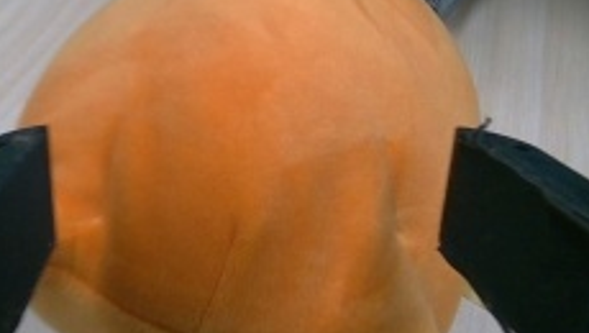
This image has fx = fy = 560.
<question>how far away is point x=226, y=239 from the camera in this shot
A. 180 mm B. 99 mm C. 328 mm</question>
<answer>B</answer>
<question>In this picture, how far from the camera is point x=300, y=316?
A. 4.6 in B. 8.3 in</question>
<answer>A</answer>
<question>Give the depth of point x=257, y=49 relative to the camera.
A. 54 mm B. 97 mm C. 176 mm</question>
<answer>B</answer>
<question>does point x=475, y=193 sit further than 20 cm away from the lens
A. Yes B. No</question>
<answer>B</answer>
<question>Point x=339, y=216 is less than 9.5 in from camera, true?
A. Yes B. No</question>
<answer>A</answer>
